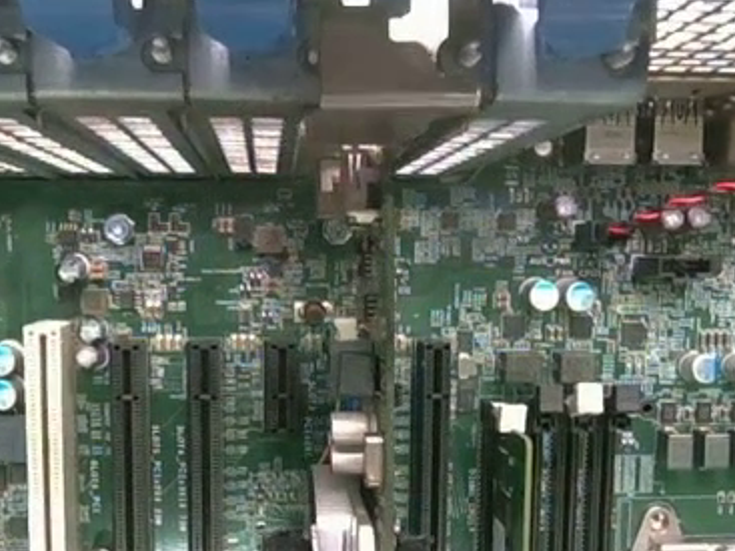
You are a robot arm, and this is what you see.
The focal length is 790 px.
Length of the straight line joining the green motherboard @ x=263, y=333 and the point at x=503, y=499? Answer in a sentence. A straight line from the green motherboard @ x=263, y=333 to the point at x=503, y=499 would be 7.7 centimeters long.
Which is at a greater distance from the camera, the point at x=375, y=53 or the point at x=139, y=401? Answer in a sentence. Of the point at x=375, y=53 and the point at x=139, y=401, the one sitting further away is the point at x=139, y=401.
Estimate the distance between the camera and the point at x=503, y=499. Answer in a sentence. The image puts the point at x=503, y=499 at a depth of 20.6 centimeters.
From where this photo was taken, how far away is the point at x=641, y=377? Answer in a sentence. The scene depth at the point at x=641, y=377 is 22.8 centimeters.
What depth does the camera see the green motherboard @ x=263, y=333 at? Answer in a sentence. In this image, the depth of the green motherboard @ x=263, y=333 is roughly 21.3 centimeters.
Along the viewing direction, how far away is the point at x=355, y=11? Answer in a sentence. From the lens, the point at x=355, y=11 is about 10.6 centimeters away.
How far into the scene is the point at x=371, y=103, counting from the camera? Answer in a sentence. The camera sees the point at x=371, y=103 at a depth of 11.0 centimeters.
